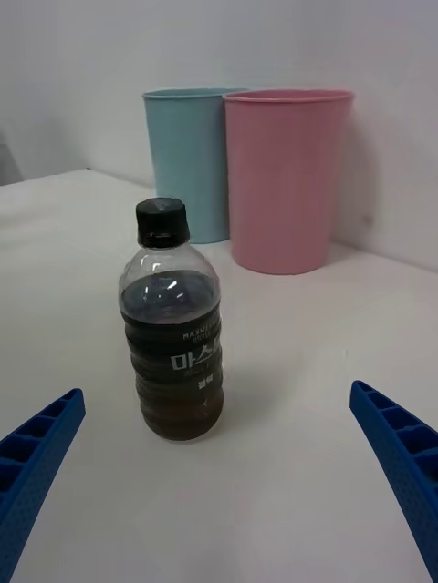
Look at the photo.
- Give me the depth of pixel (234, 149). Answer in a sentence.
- Pixel (234, 149) sits about 45.4 cm away.
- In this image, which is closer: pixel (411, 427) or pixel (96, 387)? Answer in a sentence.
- That's pixel (411, 427).
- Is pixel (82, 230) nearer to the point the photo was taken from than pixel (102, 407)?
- No.
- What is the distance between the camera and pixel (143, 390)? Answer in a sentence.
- Its depth is about 26.0 cm.
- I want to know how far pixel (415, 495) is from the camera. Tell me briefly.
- Close to 9.0 cm.
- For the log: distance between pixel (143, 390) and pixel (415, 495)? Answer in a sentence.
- That's roughly 20.0 cm.
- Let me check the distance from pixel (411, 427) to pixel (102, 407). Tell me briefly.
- Close to 26.3 cm.
